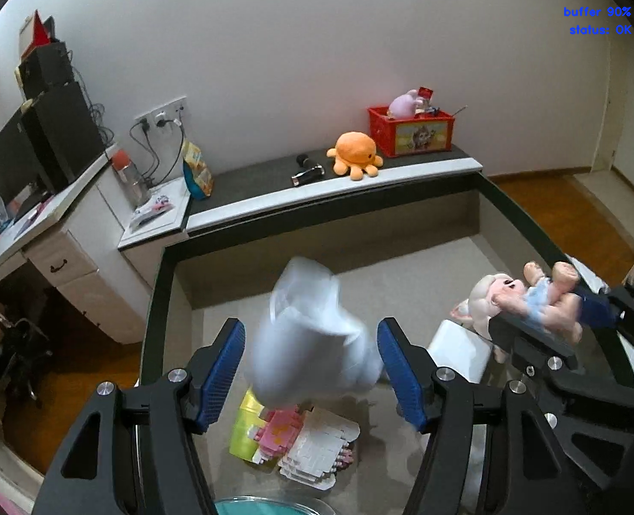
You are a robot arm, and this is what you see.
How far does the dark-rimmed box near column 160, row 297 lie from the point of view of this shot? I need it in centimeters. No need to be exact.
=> 16
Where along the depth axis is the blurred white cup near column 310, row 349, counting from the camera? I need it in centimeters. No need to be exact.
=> 8
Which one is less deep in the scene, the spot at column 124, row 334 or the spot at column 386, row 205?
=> spot at column 386, row 205
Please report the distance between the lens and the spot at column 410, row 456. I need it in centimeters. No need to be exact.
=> 11
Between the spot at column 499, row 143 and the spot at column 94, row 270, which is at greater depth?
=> spot at column 499, row 143
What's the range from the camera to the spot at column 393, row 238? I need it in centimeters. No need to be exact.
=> 21
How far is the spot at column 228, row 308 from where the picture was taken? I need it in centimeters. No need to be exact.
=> 20
